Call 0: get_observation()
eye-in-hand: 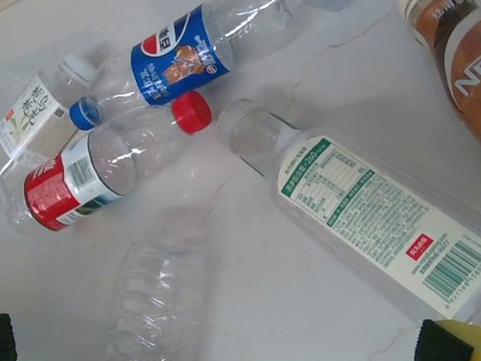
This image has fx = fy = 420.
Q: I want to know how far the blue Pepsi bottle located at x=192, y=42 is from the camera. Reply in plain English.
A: The depth is 13.0 inches.
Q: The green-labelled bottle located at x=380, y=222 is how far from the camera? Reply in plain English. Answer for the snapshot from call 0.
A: It's about 8.3 inches away.
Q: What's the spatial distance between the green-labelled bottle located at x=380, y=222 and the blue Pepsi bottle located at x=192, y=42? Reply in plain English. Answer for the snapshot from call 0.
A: My estimate is 8.2 inches.
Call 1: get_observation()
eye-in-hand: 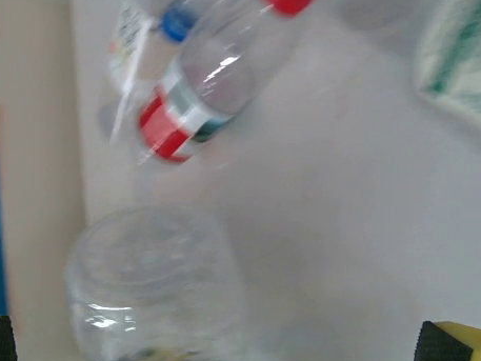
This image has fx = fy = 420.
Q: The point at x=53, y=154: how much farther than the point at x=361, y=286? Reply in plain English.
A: It's 19.2 inches farther away.
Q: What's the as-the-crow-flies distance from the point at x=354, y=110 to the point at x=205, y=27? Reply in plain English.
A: 4.5 inches or so.
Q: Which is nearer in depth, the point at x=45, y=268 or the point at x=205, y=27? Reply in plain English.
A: The closer one is the point at x=205, y=27.
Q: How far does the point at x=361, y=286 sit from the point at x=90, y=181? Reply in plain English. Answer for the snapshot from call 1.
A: Somewhere around 20.9 inches.
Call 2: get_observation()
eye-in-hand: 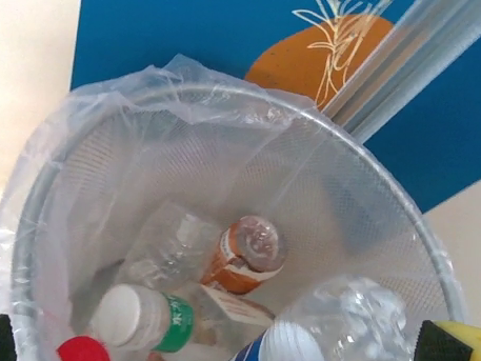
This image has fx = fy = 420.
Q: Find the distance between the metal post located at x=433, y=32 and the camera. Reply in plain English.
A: The metal post located at x=433, y=32 sits about 13.6 inches away.
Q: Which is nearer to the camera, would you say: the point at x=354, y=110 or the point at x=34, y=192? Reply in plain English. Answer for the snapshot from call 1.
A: The closer one is the point at x=354, y=110.
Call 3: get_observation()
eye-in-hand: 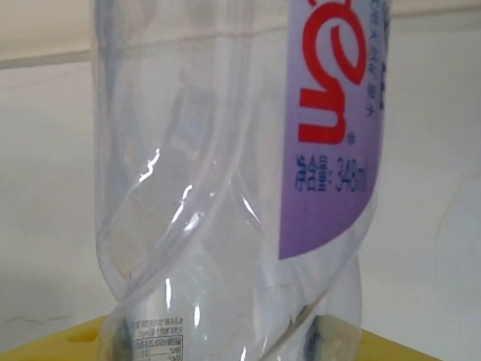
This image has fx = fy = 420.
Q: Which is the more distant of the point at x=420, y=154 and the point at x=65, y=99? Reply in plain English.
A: The point at x=65, y=99 is the more distant one.
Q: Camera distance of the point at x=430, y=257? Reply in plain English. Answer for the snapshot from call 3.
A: 11.7 inches from the camera.
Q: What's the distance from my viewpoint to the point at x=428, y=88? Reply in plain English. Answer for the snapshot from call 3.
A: Roughly 13.7 inches.
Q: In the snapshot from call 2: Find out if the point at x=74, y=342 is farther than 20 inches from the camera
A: no
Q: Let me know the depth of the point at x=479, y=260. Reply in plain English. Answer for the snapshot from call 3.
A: The camera is 11.4 inches from the point at x=479, y=260.
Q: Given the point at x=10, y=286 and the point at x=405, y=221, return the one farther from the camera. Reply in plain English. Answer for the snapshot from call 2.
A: It's the point at x=405, y=221.
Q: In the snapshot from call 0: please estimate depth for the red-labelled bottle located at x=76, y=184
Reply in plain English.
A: Close to 13.8 inches.
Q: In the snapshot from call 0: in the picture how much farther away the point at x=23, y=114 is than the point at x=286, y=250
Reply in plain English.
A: By about 4.9 inches.
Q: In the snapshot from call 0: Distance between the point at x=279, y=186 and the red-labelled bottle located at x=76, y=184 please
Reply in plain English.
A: 7.7 inches
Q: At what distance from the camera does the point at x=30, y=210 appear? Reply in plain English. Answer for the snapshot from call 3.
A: Estimated at 16.2 inches.
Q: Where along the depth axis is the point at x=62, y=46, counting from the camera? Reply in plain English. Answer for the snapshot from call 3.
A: I'd estimate 19.4 inches.
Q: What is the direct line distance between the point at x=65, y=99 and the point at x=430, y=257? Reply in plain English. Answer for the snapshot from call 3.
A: roughly 15.7 inches
